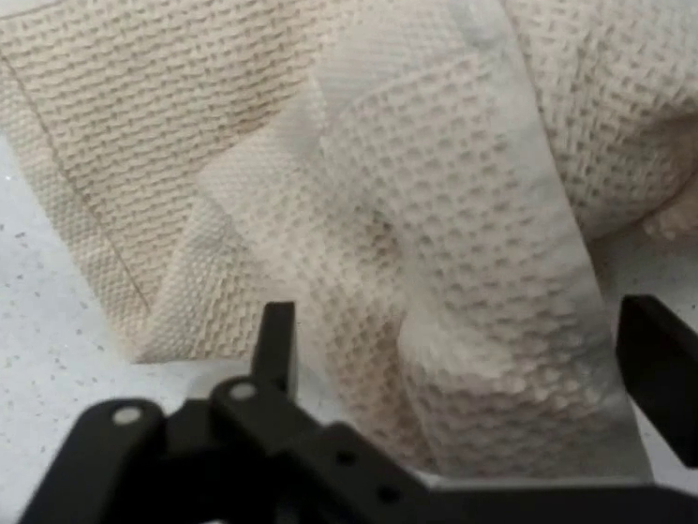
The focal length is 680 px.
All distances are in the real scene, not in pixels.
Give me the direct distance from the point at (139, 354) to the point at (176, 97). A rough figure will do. 4in
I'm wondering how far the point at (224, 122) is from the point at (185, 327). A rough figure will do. 3in
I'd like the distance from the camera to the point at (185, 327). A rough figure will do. 10in
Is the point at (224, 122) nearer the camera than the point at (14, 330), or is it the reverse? the point at (224, 122)
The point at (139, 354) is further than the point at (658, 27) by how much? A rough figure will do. 4in
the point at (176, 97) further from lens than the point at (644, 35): yes
